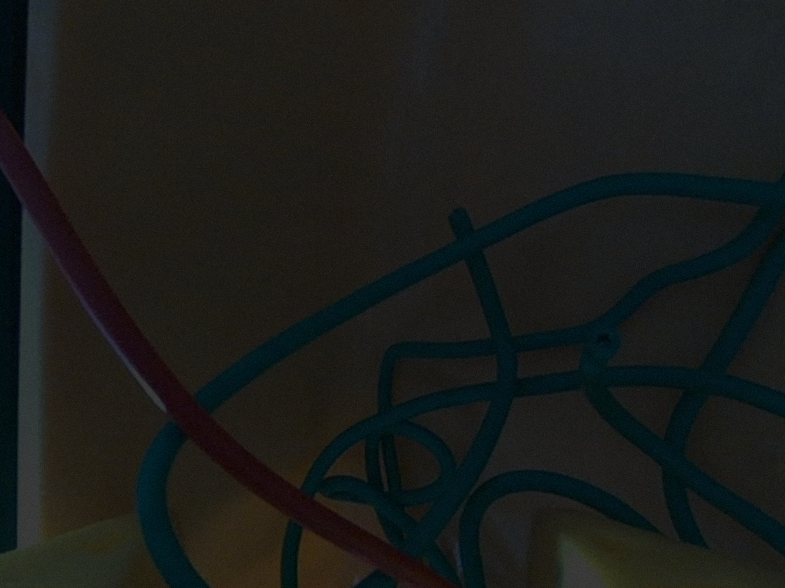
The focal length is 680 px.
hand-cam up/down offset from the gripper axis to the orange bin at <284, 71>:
5.7 cm up
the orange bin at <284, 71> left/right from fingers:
1.1 cm to the left
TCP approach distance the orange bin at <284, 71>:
3.5 cm
